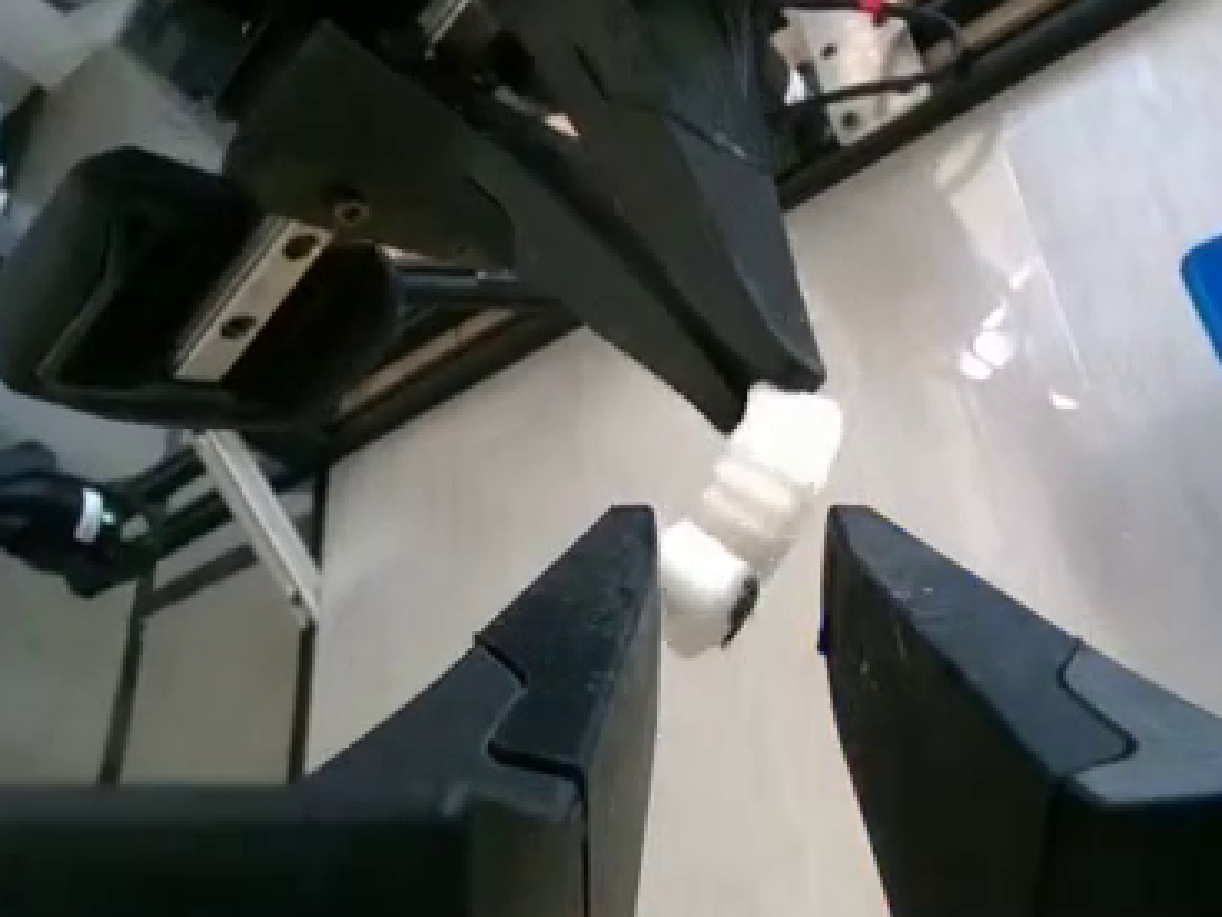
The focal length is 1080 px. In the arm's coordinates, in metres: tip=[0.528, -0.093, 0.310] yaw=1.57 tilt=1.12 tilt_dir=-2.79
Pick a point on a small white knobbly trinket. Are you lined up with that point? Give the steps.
Small white knobbly trinket: at (732, 529)
Spot straight below the gripper: (766, 565)
Offset right in the picture ≈ -0.003 m
Offset up in the picture ≈ 0.005 m
Picture right, in the arm's axes = (cos(yaw), sin(yaw)) = (cos(1.57), sin(1.57)) = (0.001, 1.000)
Picture up, in the arm's axes = (-sin(yaw), cos(yaw)) = (-1.000, 0.001)
Move = offset right * picture right + offset up * picture up = -0.003 * (0.001, 1.000) + 0.005 * (-1.000, 0.001) = (-0.005, -0.003) m
Target = tip + move = (0.528, -0.093) + (-0.005, -0.003) = (0.523, -0.096) m
Length of the move = sqrt((-0.005)^2 + (-0.003)^2) = 0.006 m
Lined up (within 0.02 m)? 0.006 < 0.02, so yes
